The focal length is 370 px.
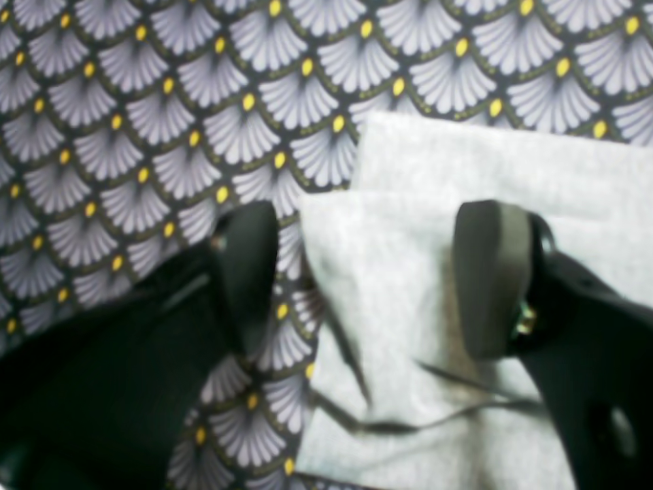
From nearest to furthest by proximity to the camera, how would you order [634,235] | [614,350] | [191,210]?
[614,350]
[634,235]
[191,210]

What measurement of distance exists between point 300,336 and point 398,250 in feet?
0.172

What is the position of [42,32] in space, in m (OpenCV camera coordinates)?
(-0.129, -0.098, 0.185)

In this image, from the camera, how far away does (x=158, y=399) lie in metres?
0.073

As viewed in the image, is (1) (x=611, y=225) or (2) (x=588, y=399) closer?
(2) (x=588, y=399)

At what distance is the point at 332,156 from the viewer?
150mm

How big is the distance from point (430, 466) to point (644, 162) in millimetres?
139

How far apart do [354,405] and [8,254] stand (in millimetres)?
170

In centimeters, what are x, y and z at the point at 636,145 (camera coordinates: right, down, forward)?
(11.5, -3.7, 12.4)

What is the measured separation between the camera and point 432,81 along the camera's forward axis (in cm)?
14.2

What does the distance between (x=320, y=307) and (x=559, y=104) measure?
12.1cm

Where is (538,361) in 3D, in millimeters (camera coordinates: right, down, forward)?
(49, 27, 80)

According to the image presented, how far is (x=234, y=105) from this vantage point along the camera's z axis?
159 millimetres

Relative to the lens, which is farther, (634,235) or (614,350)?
(634,235)

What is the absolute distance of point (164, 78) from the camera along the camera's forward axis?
0.548ft

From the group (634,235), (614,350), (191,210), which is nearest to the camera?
(614,350)

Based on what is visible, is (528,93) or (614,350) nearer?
(614,350)

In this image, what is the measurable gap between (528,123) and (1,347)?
0.247m

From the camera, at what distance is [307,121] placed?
152 mm

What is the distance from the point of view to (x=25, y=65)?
18.6 centimetres

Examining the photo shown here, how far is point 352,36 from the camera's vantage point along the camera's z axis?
149 millimetres

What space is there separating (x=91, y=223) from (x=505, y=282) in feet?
0.558

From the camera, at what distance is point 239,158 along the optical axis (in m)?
0.158
